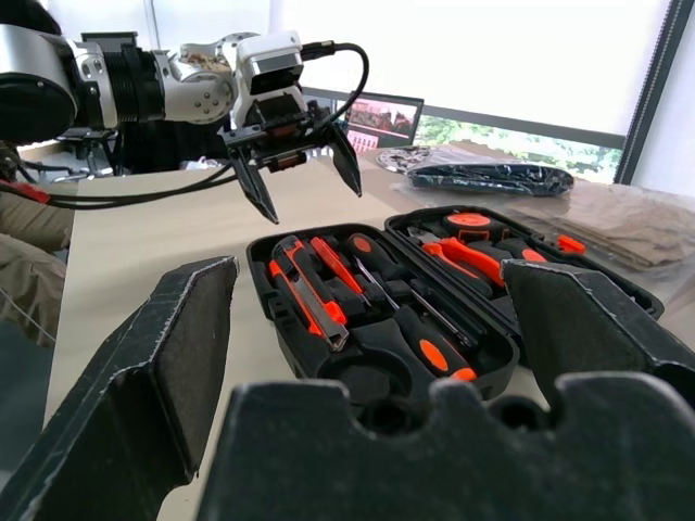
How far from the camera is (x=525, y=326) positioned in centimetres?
9.4

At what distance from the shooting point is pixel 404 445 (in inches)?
1.75

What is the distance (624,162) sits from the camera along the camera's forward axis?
0.844 m

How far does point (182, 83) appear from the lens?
13.39 inches

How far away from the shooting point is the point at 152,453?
2.45 inches

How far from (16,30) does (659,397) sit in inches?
14.70

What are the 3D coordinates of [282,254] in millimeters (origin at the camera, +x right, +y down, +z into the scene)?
(-56, -2, 390)

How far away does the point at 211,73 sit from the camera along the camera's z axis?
1.133 ft

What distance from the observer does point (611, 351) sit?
0.212 ft

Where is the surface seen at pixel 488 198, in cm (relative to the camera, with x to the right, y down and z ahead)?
(20.3, -8.3, 60.4)

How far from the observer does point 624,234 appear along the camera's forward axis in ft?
1.475

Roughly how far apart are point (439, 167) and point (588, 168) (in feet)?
1.593

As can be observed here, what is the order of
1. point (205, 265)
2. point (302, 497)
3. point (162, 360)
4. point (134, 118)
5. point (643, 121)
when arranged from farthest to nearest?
point (643, 121)
point (134, 118)
point (205, 265)
point (162, 360)
point (302, 497)

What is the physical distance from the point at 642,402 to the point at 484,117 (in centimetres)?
114.0

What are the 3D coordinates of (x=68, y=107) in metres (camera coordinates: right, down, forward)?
(-0.191, -0.103, 0.293)

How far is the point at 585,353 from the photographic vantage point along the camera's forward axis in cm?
7.1

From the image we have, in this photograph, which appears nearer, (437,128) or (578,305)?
(578,305)

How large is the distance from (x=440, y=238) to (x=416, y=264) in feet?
0.257

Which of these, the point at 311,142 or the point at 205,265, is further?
the point at 311,142

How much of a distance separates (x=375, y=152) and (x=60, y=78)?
2.040 ft

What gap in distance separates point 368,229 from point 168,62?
0.237 m

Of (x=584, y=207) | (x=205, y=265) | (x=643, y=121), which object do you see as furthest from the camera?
(x=643, y=121)

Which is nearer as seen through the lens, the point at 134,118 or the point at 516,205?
the point at 134,118
